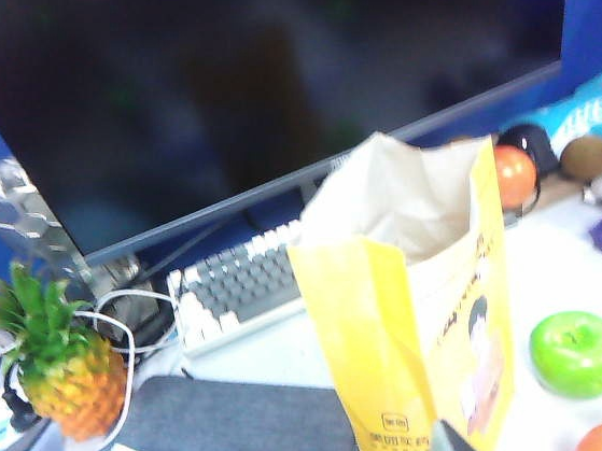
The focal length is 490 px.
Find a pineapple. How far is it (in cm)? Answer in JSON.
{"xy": [61, 370], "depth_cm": 50.8}
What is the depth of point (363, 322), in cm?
31.7
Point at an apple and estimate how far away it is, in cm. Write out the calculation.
Position in the image: (575, 352)
Opposite edges: (577, 311), (577, 399)
Size in pixels = 399 − 311 = 88 px
True size ≈ 7.9 cm
Depth = focal length × true size / size in pixels = 490 × 7.9 / 88 = 44.0 cm
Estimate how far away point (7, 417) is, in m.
0.588
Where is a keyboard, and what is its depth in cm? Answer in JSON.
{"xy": [245, 287], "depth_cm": 64.5}
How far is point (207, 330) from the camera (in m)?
0.615
